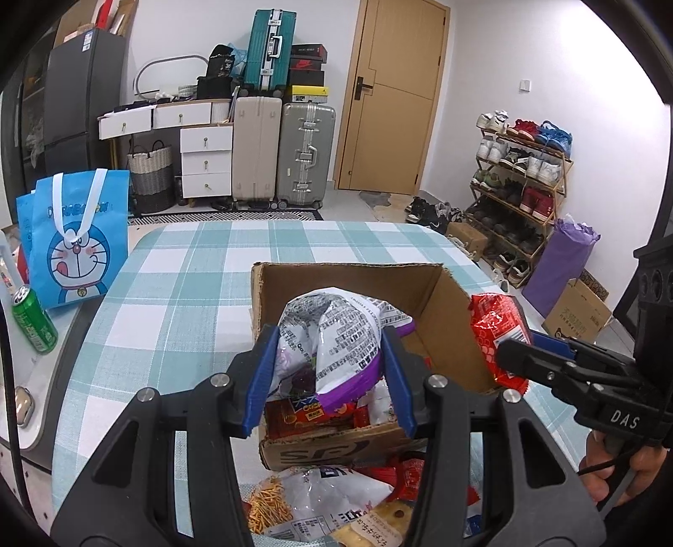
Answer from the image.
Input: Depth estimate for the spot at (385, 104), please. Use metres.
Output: 2.550 metres
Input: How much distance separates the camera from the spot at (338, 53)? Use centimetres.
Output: 210.2 centimetres
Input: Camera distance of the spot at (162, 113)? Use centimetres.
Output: 151.8 centimetres
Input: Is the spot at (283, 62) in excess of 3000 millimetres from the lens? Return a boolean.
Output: False
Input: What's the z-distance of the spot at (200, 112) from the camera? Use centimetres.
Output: 164.0 centimetres
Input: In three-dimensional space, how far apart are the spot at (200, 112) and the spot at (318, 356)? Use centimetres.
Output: 223.3 centimetres
